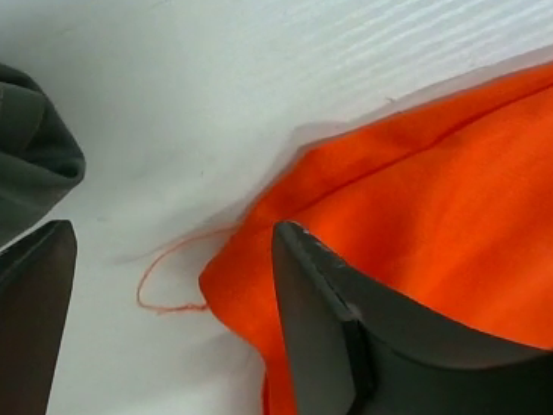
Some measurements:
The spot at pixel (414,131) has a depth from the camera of 184 mm.
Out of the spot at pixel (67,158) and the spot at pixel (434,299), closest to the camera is the spot at pixel (67,158).
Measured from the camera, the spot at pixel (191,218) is 193 mm away.
